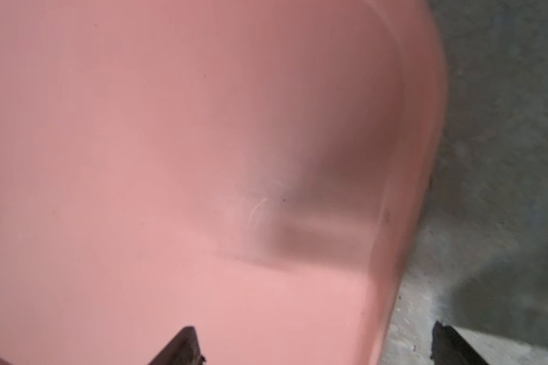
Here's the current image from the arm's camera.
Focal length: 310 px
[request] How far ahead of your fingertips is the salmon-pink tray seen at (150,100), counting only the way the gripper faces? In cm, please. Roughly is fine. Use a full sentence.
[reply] The gripper's remaining advance to be level with the salmon-pink tray seen at (150,100) is 4 centimetres.
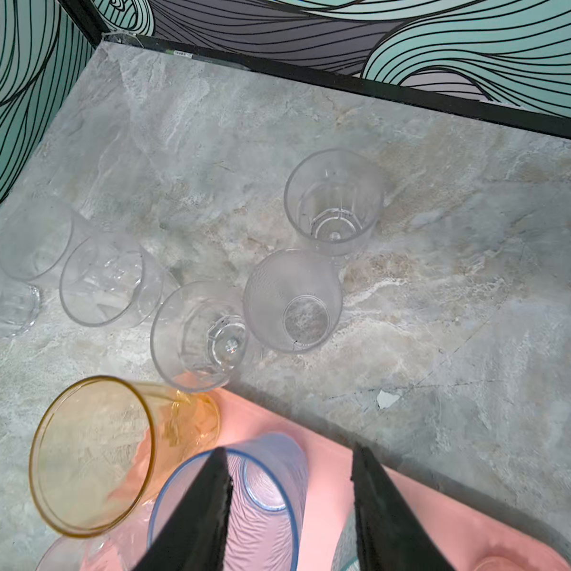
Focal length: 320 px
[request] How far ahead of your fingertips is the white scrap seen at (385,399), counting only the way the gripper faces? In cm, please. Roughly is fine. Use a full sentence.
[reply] The gripper's remaining advance to be level with the white scrap seen at (385,399) is 17 centimetres.
